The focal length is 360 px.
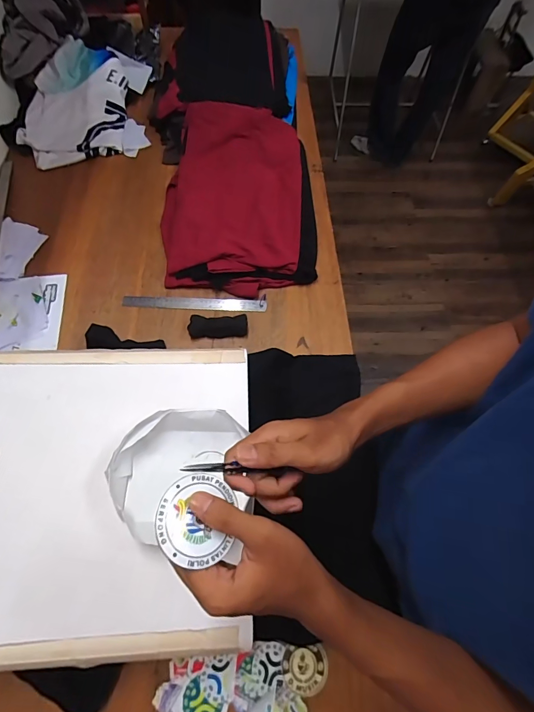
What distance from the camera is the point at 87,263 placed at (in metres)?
0.883

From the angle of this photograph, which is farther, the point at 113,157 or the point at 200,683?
the point at 113,157

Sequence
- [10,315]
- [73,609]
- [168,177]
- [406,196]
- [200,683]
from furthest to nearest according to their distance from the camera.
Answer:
[406,196] > [168,177] > [10,315] > [200,683] > [73,609]

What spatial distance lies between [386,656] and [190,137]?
1111 millimetres

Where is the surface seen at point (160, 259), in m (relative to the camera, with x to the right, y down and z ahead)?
(-0.261, -0.240, 0.873)

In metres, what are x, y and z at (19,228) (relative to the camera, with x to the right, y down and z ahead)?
(-0.596, -0.311, 0.856)

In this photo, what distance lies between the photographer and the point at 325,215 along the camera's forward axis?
0.946 metres

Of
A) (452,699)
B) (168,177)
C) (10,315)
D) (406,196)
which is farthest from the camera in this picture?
(406,196)

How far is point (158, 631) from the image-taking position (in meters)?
0.464

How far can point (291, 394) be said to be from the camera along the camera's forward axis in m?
0.742

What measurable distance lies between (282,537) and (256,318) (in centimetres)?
56.6

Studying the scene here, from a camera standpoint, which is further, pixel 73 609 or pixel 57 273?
pixel 57 273

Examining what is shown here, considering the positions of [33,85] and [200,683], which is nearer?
[200,683]

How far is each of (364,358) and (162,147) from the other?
114.7cm

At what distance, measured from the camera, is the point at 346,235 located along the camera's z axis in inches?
75.30

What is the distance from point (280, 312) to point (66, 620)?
617 mm

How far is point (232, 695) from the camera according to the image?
57.3 cm

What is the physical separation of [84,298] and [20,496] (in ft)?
1.559

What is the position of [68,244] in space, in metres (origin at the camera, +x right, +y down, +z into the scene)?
(-0.496, -0.283, 0.892)

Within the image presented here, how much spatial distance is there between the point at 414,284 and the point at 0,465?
71.26 inches

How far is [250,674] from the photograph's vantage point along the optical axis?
0.584 m

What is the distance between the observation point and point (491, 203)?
2067 mm

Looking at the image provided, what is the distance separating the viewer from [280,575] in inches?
11.55
